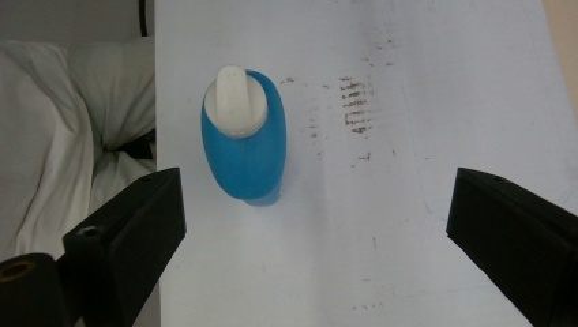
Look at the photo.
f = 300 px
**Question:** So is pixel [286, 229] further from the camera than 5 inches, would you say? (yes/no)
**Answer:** yes

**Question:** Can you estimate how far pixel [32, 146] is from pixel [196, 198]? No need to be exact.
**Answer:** about 10 inches

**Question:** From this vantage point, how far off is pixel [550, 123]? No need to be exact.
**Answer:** about 14 inches

